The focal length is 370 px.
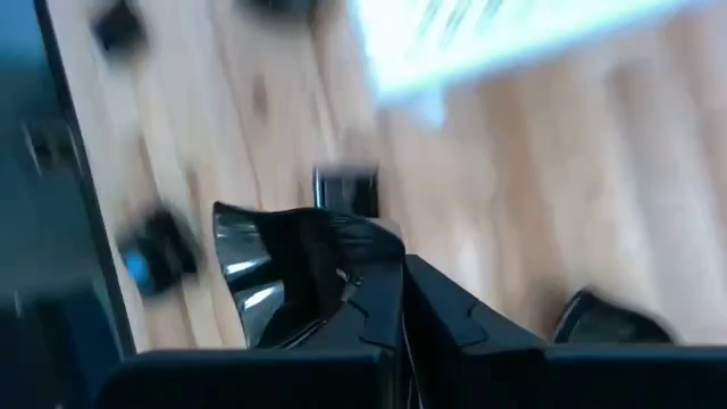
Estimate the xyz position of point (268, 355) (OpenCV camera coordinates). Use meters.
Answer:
(-0.010, 0.014, 0.035)

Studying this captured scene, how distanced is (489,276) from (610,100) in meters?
0.167

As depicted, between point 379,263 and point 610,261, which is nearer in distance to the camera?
point 379,263

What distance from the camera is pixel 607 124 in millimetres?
280

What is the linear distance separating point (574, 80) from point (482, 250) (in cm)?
15.3

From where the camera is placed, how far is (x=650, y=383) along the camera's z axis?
3.5cm

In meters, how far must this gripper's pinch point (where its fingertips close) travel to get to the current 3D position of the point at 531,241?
0.228

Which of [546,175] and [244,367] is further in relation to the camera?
[546,175]

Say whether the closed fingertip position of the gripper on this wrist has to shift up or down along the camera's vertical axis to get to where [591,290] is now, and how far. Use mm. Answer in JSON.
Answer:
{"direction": "down", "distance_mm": 49}

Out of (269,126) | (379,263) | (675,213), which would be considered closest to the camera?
(379,263)

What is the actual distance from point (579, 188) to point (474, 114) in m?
0.102

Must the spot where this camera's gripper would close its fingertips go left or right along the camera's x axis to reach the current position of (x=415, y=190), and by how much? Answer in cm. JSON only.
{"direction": "right", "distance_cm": 3.0}

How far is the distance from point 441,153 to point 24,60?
538 mm

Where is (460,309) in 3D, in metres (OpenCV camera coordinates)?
(0.017, 0.020, 0.070)

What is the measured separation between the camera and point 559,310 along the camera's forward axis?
0.299 metres

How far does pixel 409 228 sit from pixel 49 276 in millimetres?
484

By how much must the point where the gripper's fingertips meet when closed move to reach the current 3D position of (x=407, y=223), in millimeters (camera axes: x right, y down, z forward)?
(23, -2, 223)

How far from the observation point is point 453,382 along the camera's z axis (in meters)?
0.060

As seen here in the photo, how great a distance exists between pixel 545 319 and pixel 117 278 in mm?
473

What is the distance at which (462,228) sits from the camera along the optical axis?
12.49 inches

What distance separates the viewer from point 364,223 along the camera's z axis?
0.108m

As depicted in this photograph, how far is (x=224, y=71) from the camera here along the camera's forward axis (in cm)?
38.0

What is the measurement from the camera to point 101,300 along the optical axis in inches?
17.87

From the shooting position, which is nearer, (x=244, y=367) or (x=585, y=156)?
(x=244, y=367)

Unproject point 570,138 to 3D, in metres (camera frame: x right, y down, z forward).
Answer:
(0.158, -0.053, 0.288)

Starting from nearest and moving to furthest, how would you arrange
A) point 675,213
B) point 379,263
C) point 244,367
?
point 244,367 < point 379,263 < point 675,213

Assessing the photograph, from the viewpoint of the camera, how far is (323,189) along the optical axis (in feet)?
1.139
